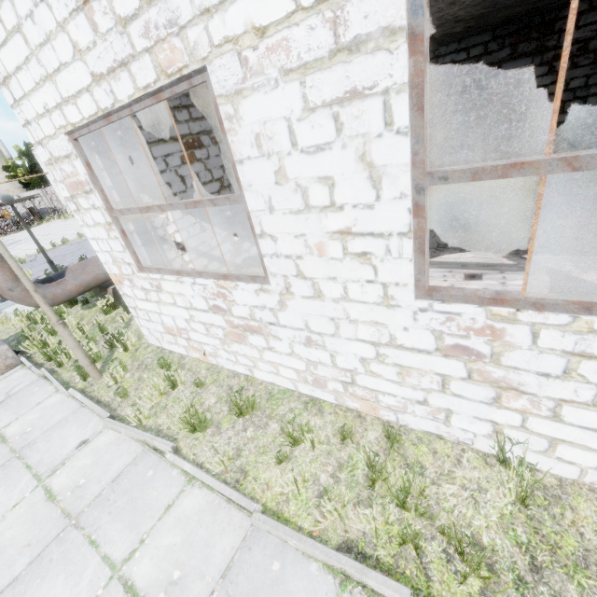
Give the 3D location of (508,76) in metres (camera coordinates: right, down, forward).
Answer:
(5.73, -6.03, 8.12)

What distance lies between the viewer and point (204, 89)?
6207mm

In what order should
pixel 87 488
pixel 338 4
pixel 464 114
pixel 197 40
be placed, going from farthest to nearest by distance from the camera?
pixel 464 114 → pixel 87 488 → pixel 197 40 → pixel 338 4

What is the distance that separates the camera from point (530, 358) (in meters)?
2.37

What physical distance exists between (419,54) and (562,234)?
5357 millimetres

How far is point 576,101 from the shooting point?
304 inches

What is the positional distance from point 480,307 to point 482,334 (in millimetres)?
259

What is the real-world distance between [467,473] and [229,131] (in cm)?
402

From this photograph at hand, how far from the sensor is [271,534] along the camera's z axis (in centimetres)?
290

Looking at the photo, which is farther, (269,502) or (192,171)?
(192,171)

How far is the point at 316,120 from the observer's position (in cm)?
226

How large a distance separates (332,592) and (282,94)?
4.01m

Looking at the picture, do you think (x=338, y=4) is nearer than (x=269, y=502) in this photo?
Yes

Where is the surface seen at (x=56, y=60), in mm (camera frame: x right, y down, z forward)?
(-2732, -2690, 3369)

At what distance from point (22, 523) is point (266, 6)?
5.79m

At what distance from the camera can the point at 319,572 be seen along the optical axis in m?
2.58

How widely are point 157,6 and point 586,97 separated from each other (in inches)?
406

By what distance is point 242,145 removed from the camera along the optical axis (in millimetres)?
2709

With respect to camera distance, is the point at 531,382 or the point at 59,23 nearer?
the point at 531,382

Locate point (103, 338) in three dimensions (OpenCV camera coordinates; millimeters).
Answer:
(-4716, 957, 7203)

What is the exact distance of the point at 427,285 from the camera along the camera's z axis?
2.62m

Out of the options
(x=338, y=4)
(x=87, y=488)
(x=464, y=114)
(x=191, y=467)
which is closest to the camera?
(x=338, y=4)

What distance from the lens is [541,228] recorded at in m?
5.73
